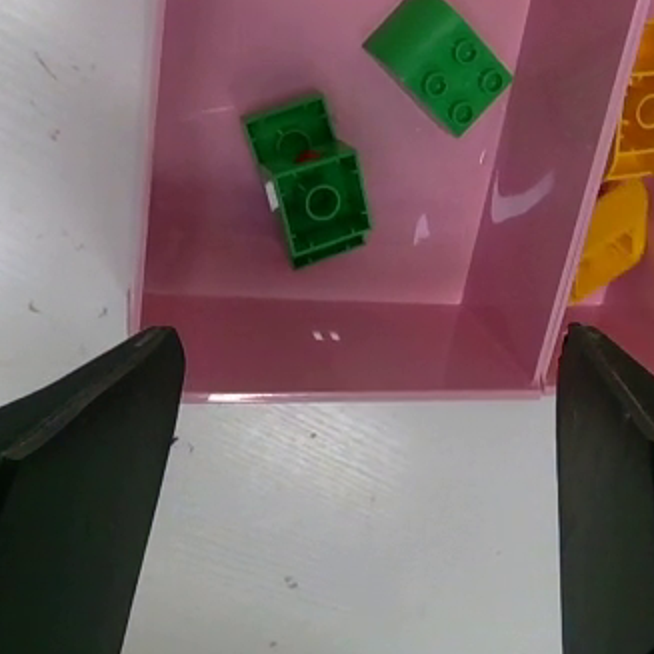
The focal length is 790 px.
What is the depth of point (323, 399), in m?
0.265
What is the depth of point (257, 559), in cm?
37.9
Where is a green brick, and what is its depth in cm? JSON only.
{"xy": [429, 49], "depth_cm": 28.4}
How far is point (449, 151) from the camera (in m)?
0.324
